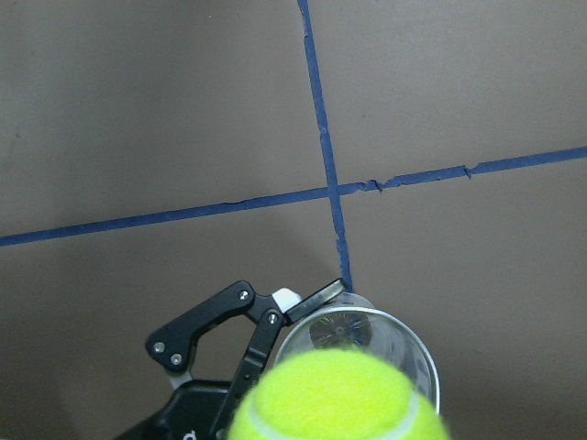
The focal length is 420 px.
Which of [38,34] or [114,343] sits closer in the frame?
[114,343]

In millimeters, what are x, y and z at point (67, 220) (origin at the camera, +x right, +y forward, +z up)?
(-235, 438, -2)

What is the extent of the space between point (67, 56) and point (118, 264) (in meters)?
0.234

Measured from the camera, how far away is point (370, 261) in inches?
15.72

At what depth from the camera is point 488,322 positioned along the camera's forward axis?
0.382 metres

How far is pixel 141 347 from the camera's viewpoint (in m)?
0.415

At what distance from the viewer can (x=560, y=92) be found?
1.299 feet

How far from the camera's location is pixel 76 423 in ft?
1.359

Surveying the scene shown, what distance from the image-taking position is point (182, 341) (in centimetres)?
19.8

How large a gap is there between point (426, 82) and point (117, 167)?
0.321 metres

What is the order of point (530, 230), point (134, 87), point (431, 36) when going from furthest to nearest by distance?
point (134, 87)
point (431, 36)
point (530, 230)

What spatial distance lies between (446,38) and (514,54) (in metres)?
0.065

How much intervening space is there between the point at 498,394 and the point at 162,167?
38.2 cm

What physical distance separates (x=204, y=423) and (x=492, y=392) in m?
0.293

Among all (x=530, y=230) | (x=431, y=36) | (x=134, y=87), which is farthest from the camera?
(x=134, y=87)

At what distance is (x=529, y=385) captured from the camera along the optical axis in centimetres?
37.3

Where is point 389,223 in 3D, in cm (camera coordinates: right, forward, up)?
(9.0, 40.1, -0.4)

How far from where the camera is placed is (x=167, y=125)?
1.431 ft

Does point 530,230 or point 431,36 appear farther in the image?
point 431,36

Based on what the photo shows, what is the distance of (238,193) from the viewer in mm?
420

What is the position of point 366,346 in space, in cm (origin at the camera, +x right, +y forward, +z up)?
(4.3, 25.7, -7.8)

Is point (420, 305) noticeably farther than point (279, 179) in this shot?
No

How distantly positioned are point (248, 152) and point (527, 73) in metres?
0.278
